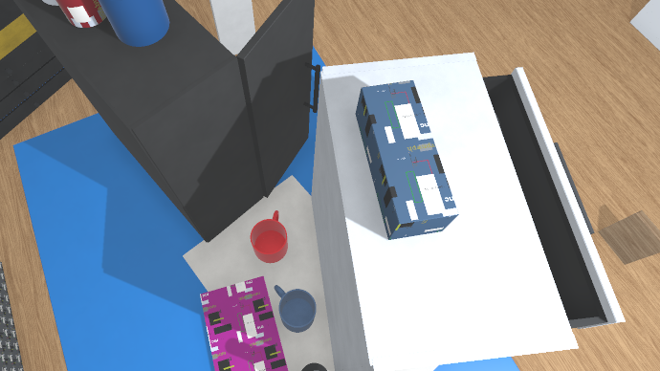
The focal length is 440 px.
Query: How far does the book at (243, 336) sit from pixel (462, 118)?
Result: 70 cm.
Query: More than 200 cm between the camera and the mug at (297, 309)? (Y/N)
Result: N.
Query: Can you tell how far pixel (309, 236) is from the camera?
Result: 114 cm.
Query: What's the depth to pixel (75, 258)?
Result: 107 cm.
